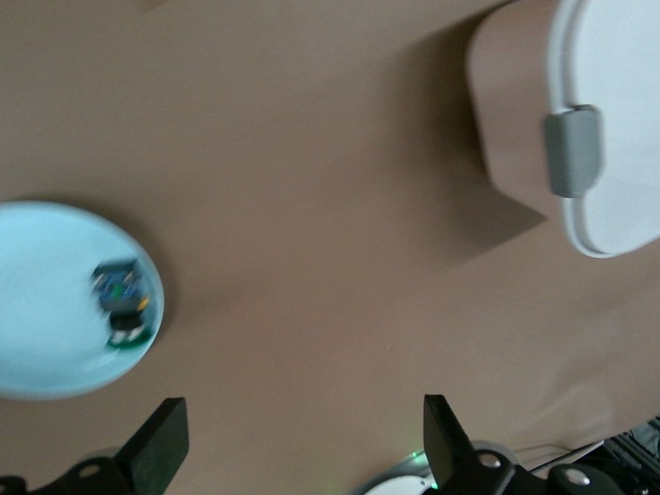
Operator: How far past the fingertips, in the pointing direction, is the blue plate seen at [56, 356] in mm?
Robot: The blue plate seen at [56, 356] is 210 mm ahead.
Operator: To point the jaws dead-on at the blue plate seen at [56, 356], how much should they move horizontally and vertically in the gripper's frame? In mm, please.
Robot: The alignment correction needed for the blue plate seen at [56, 356] in the gripper's frame is 255 mm to the left and 56 mm down.
